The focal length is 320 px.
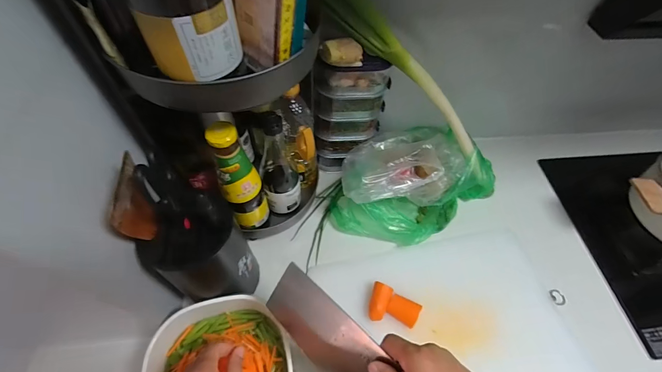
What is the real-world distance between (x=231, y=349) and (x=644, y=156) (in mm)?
883

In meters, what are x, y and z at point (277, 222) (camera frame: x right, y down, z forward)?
(-0.107, 0.073, 0.627)

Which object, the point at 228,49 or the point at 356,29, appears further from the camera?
the point at 356,29

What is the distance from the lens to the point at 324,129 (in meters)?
0.654

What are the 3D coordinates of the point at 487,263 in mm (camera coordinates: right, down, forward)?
(301, 148, 608)

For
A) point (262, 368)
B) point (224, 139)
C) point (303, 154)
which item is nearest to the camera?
point (224, 139)

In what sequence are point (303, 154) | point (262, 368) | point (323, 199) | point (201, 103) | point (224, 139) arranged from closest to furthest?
point (201, 103), point (224, 139), point (262, 368), point (303, 154), point (323, 199)

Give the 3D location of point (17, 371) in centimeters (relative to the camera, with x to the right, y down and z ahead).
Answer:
(-48.9, 29.0, 49.4)

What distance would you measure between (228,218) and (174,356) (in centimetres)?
24.3

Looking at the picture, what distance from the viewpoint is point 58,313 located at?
509mm

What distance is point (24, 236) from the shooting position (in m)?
0.454

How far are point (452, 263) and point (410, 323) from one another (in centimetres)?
14.8

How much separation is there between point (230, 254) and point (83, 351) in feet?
0.989

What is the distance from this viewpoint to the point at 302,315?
1.349 ft

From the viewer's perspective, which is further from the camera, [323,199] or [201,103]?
[323,199]

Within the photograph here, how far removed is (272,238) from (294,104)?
1.229ft

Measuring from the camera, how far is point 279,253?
2.558 feet

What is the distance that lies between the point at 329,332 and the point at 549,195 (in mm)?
643

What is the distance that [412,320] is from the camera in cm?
55.3

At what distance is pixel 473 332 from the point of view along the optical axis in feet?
1.926

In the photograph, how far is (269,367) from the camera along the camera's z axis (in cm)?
47.8

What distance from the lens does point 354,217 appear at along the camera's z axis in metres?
0.645

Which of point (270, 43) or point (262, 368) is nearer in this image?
point (270, 43)
